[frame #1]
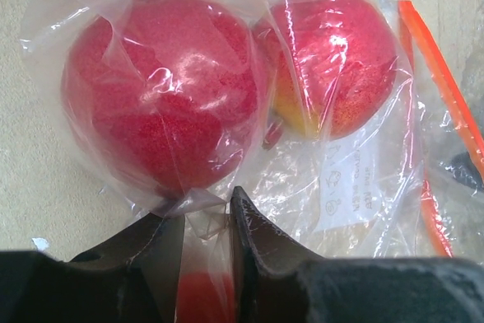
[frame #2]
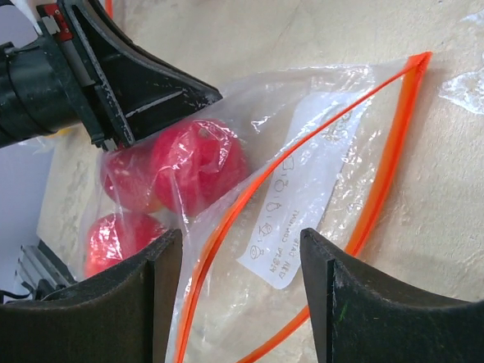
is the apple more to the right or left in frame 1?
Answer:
Left
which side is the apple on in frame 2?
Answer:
Left
